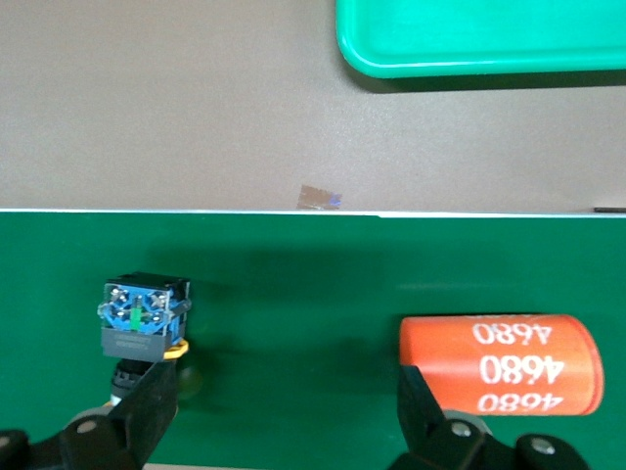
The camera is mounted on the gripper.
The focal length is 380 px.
### Check the distance from my fingertips to the orange cylinder at 496,363. Answer in centimetres. No need to be exact. Write numbers in words.
nine centimetres

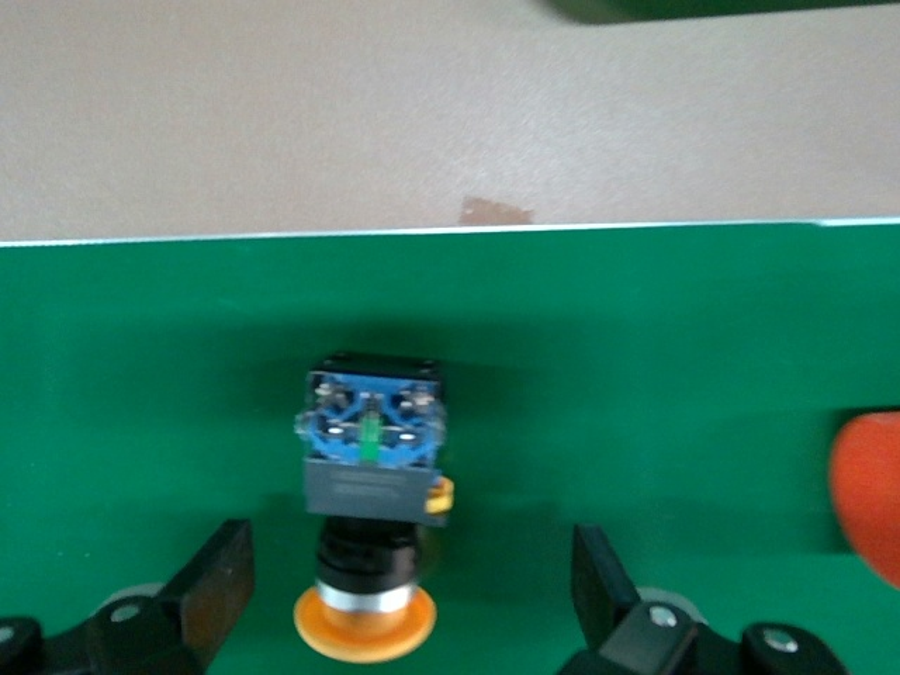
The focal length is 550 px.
### Check the distance from my fingertips to the yellow-orange button at 369,470. Answer in centimetres. No need to be exact. Write numbers in words.
three centimetres

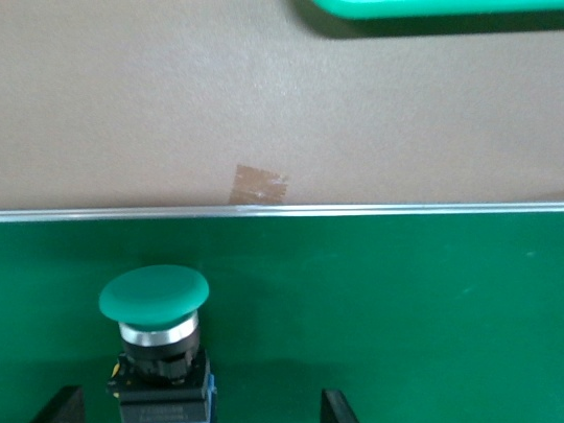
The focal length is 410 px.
### Check the distance from my fingertips to the dark-green conveyor belt at 398,313. Answer in centimetres. No need to be exact. Write numbers in words.
nine centimetres

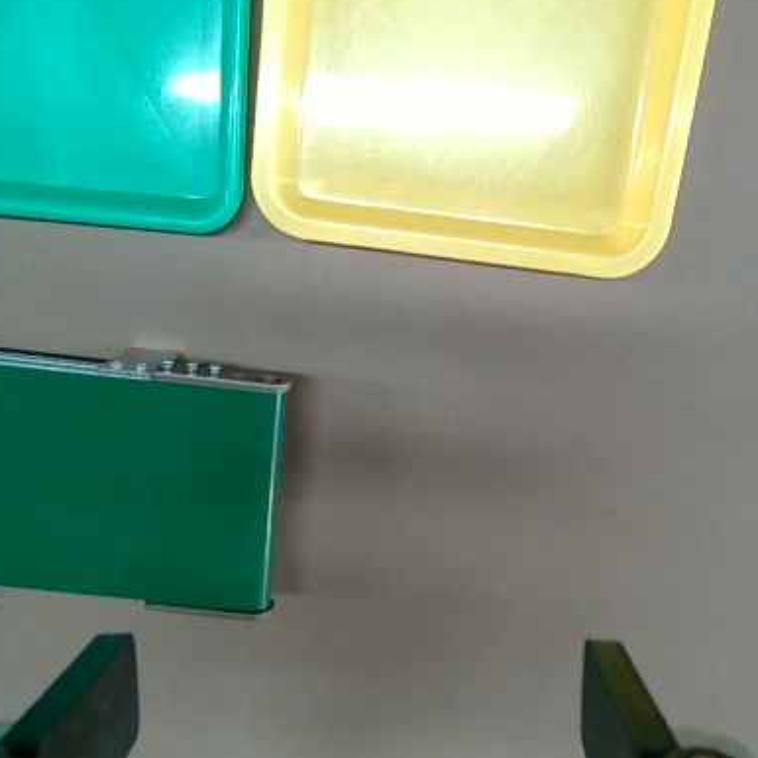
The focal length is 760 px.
### Check the distance from my fingertips to the yellow tray at 484,85. Answer in centimetres. No need to be exact. Write numbers in words.
forty-one centimetres

